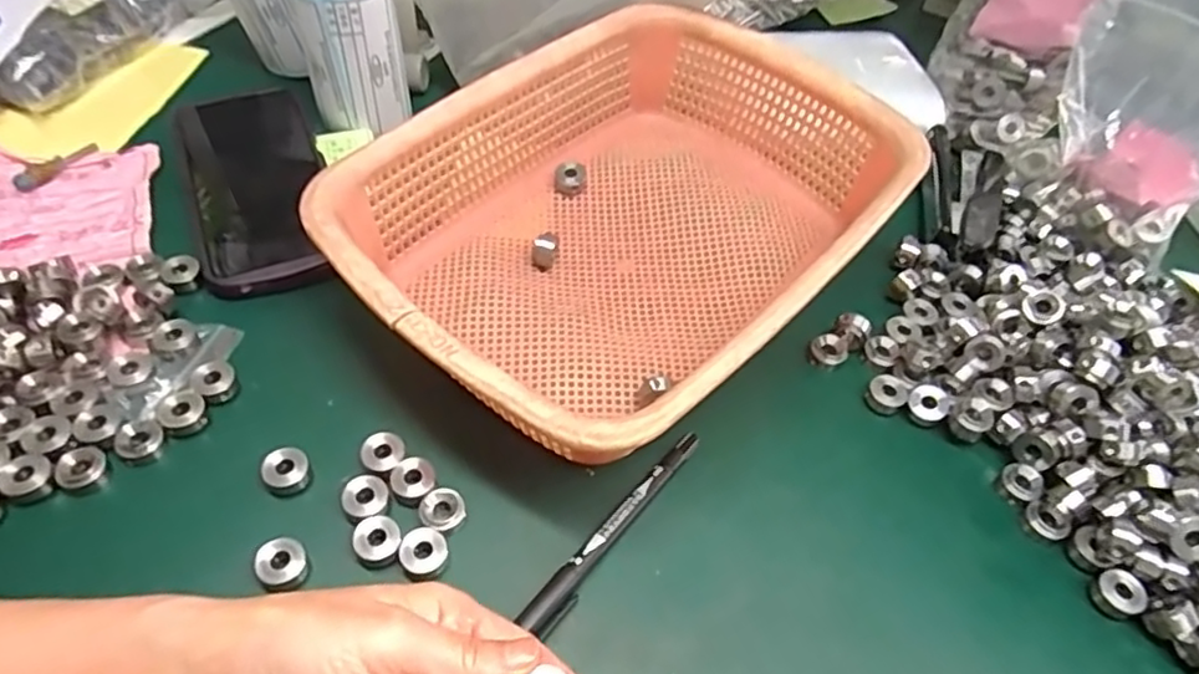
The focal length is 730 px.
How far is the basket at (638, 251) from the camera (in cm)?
40.3
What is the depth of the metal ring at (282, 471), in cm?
33.1
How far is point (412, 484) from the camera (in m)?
0.328
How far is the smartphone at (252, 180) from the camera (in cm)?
45.0
